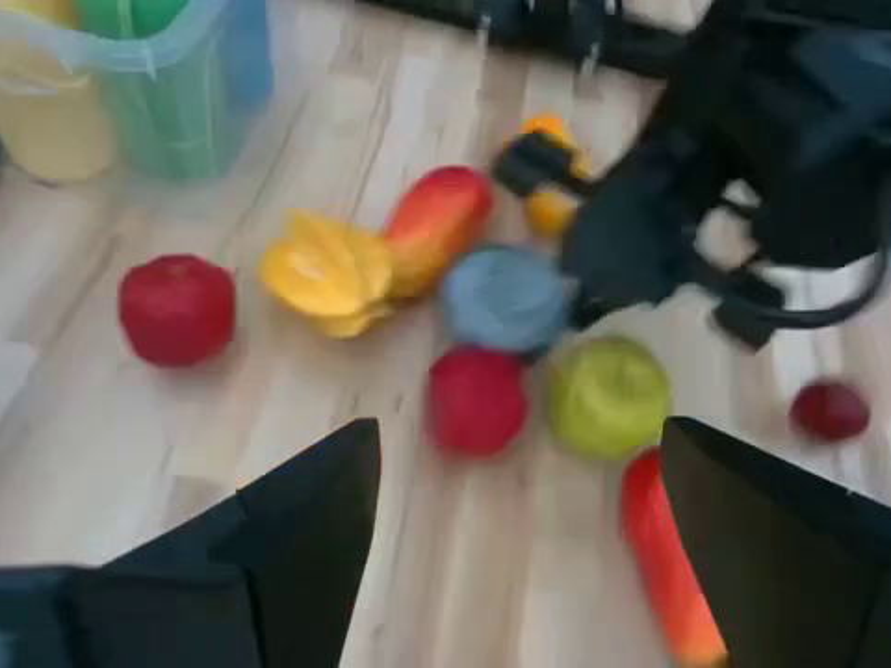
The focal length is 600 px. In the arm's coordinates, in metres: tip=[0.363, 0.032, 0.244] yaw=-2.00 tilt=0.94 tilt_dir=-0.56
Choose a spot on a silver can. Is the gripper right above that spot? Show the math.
Silver can: pixel (509, 299)
Spot straight below the gripper: (418, 634)
Error right in the picture ≈ 0.040 m
Error up in the picture ≈ 0.174 m
Picture right, in the arm's axes = (cos(yaw), sin(yaw)) = (cos(-2.00), sin(-2.00)) = (-0.416, -0.909)
Picture up, in the arm's axes = (-sin(yaw), cos(yaw)) = (0.909, -0.416)
Move = error right · picture right + error up · picture up = 0.040 · (-0.416, -0.909) + 0.174 · (0.909, -0.416) = (0.142, -0.109) m
Goal = tip + move = (0.363, 0.032) + (0.142, -0.109) = (0.505, -0.077) m
Distance to move = √(0.142² + (-0.109)²) = 0.179 m
Lined up (within 0.02 m)? 0.179 ≥ 0.02, so no
